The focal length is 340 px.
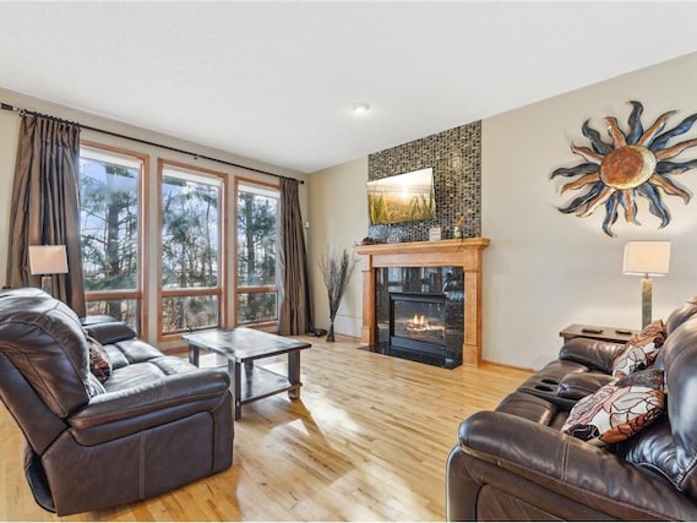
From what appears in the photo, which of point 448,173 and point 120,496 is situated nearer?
point 120,496

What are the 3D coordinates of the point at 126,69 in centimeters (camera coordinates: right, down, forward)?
(-184, -160, 284)

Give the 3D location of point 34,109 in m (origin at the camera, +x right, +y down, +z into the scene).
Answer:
(-3.09, -1.50, 3.38)

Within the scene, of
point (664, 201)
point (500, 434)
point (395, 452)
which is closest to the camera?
point (500, 434)

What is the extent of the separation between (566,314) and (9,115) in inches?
223

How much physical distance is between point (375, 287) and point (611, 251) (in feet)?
9.07

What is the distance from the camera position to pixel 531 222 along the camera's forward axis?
137 inches

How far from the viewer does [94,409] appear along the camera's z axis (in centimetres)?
144

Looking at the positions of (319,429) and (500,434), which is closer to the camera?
(500,434)

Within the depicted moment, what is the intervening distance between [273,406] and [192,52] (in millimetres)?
2829

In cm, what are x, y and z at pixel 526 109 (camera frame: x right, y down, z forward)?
(185, -158, 348)

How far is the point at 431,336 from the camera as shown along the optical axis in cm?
427

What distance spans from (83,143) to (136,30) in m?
1.94

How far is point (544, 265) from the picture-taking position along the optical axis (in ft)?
11.1

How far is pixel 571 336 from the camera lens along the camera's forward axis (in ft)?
9.07

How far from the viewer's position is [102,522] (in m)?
1.48

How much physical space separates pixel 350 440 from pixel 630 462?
5.14 ft

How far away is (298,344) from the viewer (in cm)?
277

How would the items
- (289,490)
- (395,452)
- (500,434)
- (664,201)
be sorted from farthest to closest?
(664,201)
(395,452)
(289,490)
(500,434)

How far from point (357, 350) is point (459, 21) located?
3.63m

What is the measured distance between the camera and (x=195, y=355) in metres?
3.17

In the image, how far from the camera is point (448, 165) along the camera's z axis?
13.6ft
